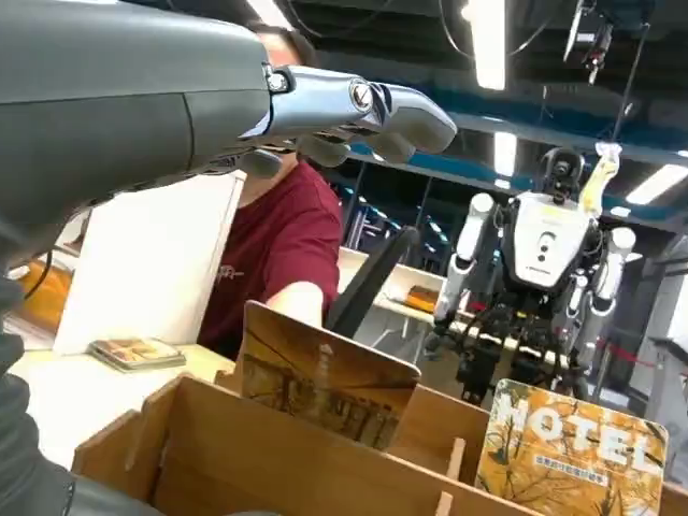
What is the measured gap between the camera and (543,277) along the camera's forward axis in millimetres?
1845

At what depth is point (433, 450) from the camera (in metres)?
0.163

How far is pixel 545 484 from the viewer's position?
0.144m

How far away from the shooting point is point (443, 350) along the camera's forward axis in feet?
6.613

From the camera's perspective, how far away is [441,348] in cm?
200.4

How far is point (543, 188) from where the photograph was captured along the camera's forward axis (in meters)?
2.010

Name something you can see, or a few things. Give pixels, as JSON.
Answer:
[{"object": "box", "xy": [198, 453]}, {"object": "brown card", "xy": [326, 374]}]

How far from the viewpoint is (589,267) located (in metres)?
2.098
